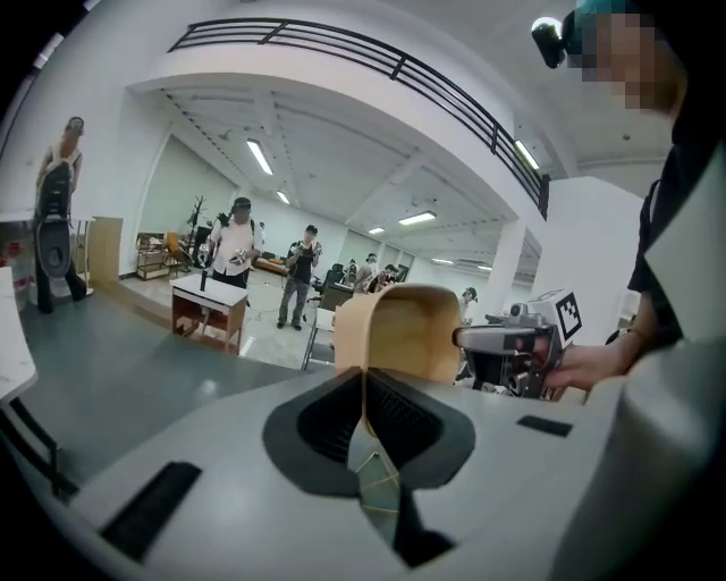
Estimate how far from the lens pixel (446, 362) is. 205 mm.
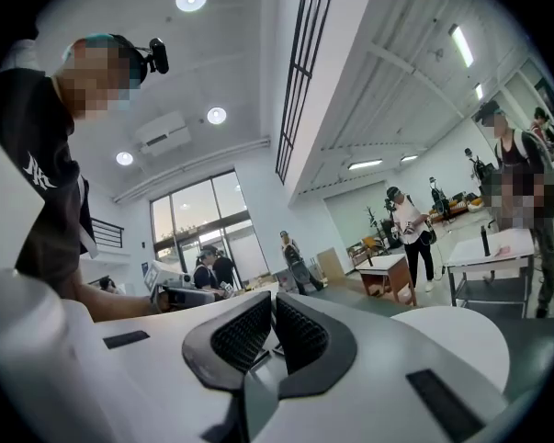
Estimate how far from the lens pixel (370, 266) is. 1610 mm.
